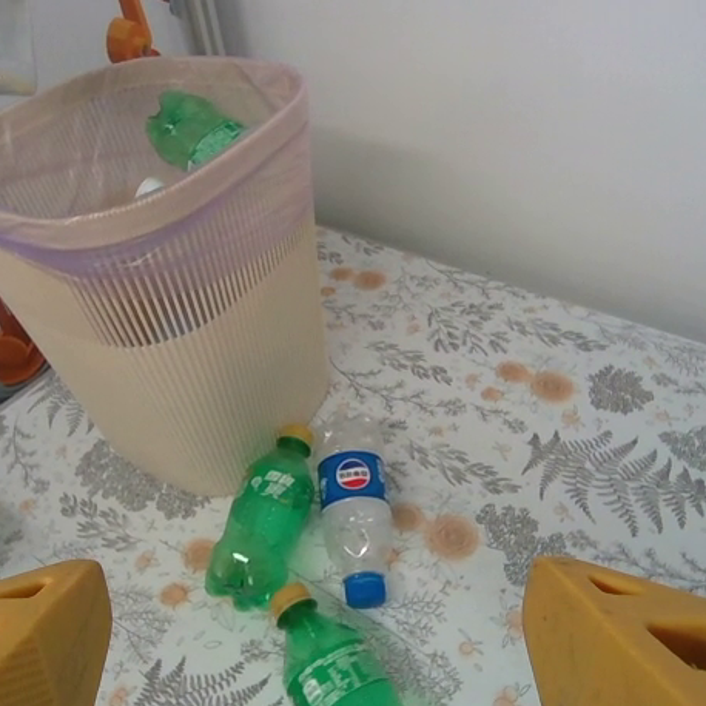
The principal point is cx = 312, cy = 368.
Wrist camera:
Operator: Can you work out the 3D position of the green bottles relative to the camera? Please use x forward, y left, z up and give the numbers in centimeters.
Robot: [46.6, 3.9, -12.0]
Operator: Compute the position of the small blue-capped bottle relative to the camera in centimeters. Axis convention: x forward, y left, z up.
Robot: [45.8, -3.3, -12.4]
